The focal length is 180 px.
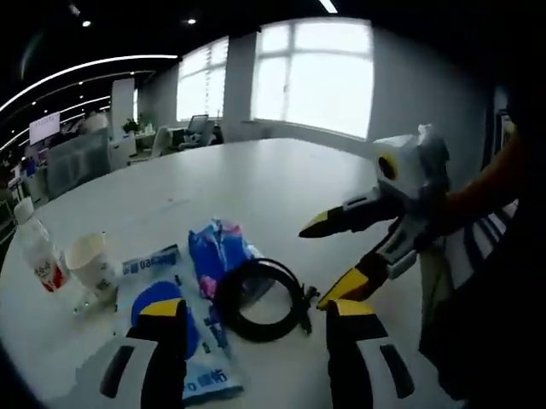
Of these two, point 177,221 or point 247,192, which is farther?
point 247,192

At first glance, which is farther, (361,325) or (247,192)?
(247,192)

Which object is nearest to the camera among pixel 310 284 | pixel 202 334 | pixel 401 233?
pixel 401 233

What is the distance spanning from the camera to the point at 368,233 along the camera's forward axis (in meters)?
0.345

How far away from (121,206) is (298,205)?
484mm

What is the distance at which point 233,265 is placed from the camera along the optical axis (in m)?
0.243

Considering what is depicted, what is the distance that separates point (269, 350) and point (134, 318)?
0.179 m

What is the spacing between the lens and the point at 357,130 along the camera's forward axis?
157.8 centimetres

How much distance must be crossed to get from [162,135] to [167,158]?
1.447 meters

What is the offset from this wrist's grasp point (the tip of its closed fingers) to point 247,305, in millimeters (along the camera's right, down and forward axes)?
(-20, 65, 86)

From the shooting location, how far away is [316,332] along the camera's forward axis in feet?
0.587

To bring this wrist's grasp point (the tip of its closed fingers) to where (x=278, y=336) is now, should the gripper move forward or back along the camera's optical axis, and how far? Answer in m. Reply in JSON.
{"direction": "forward", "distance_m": 0.051}

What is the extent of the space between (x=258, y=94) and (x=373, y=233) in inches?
101.24

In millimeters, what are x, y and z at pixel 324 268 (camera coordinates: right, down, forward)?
(93, 84, 265)

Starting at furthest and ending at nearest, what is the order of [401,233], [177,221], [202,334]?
[177,221]
[202,334]
[401,233]

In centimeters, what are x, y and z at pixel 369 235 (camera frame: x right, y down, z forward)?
(22.3, 4.3, 33.7)

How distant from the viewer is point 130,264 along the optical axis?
23.1cm

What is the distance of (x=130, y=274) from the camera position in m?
0.209

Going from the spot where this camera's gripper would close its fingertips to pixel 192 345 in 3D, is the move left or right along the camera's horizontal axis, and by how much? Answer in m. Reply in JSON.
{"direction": "left", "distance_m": 0.080}

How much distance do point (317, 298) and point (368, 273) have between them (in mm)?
106

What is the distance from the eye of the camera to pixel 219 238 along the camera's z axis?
27.9 centimetres

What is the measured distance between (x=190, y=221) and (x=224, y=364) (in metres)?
0.282

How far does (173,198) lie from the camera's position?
1.421 ft

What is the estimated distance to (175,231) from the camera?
0.324m

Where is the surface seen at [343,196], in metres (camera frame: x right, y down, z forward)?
(0.224, -0.054, 0.482)

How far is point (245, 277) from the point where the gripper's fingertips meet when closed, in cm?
10.6

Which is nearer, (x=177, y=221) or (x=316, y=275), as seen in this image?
(x=316, y=275)
